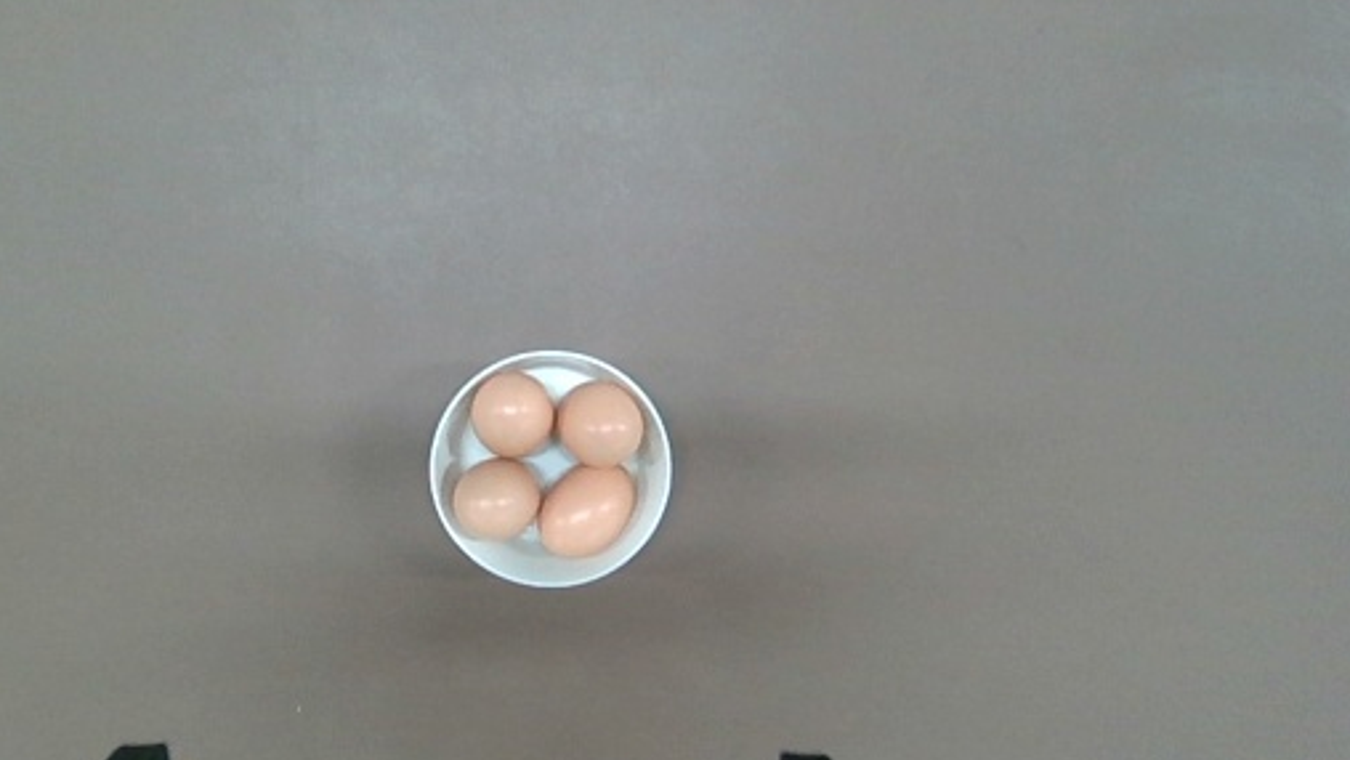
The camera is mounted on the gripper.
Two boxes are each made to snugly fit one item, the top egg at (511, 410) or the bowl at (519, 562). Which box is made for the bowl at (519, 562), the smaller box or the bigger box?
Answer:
The bigger box
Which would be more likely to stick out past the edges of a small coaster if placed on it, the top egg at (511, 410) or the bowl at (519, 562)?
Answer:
The bowl
